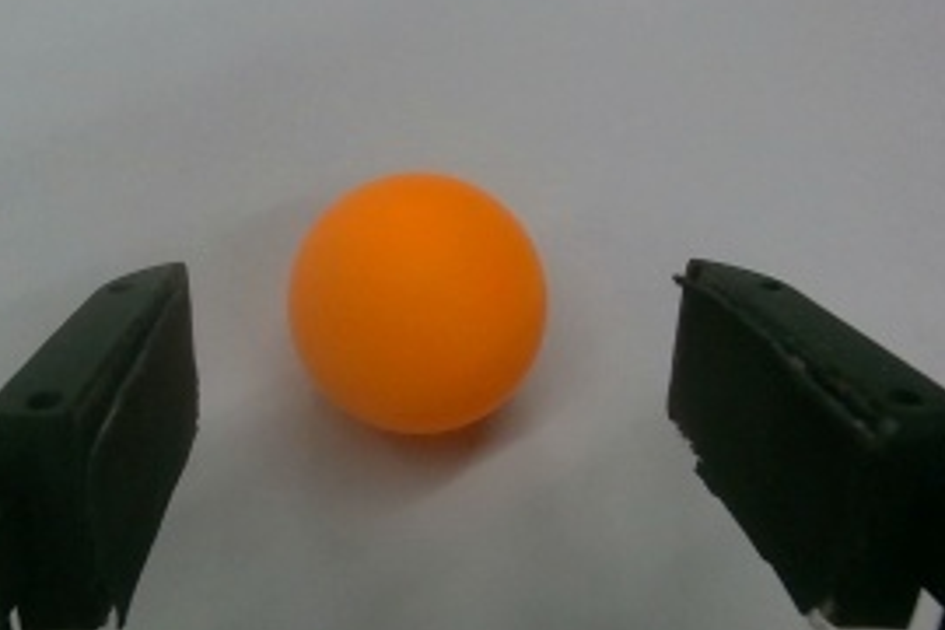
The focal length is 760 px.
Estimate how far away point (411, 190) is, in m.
0.11
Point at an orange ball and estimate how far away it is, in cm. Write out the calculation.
Location: (418, 302)
Opposite edges: (399, 436), (436, 176)
Apparent span = √((436 − 399)² + (436 − 176)²) = 263 px
Actual span ≈ 3.9 cm
Distance from the camera = focal length × actual span / apparent span = 760 × 3.9 / 263 = 11.3 cm
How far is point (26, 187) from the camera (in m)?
0.15
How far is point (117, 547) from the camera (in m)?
0.07
